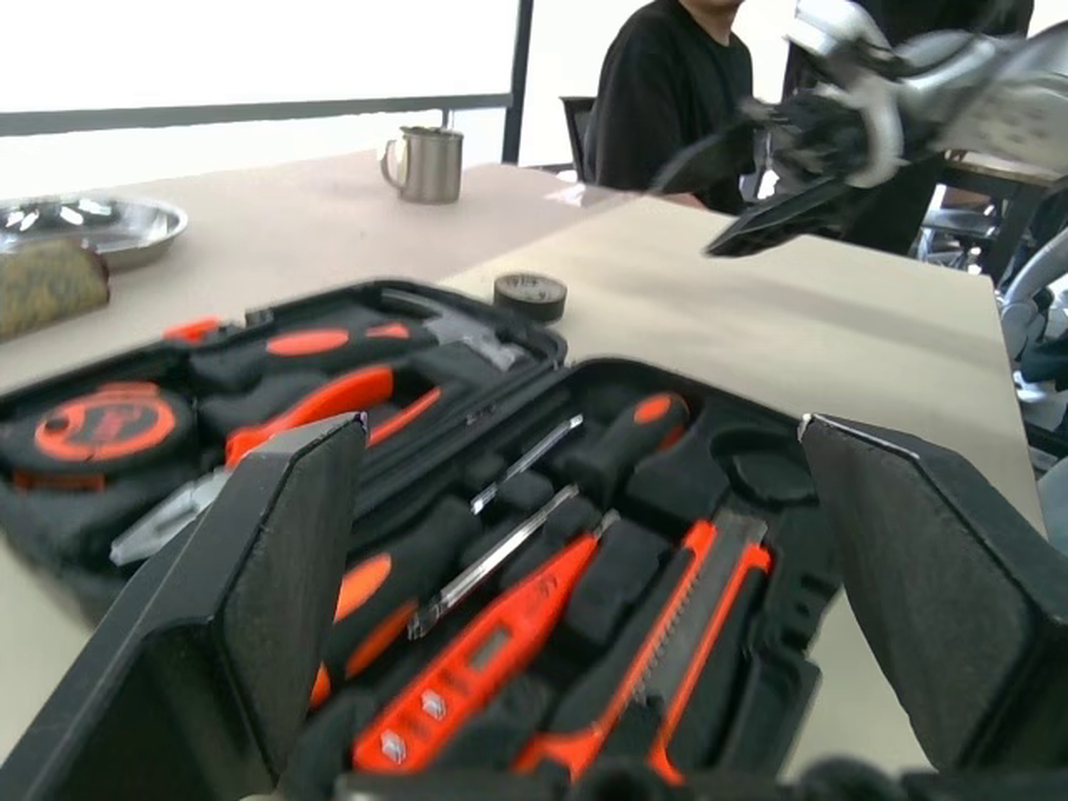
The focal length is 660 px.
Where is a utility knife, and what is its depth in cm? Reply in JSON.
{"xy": [676, 634], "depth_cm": 19.5}
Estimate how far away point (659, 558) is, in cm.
22.3
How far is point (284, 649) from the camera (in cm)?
7.1
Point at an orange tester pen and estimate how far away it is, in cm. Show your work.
Location: (476, 659)
Endpoints: (460, 636), (506, 680)
Size in pixels = sqrt((506 - 460)^2 + (680 - 636)^2) = 64 px
Physical size ≈ 1.7 cm
Depth = focal length * physical size / size in pixels = 660 * 1.7 / 64 = 17.5 cm
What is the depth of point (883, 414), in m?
0.377
